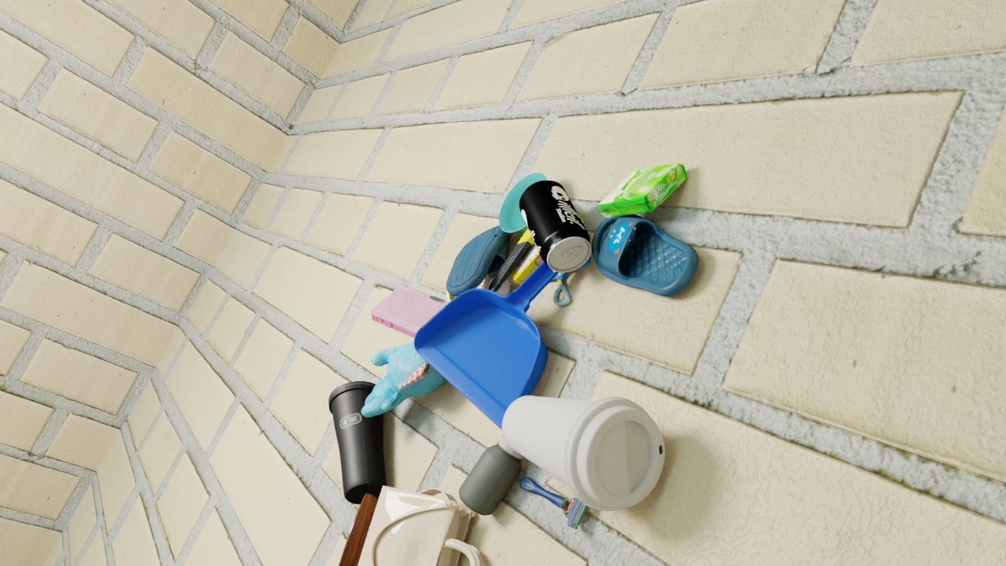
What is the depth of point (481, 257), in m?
1.263
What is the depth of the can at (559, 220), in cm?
112.9
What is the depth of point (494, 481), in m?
1.000
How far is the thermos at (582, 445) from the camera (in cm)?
91.2
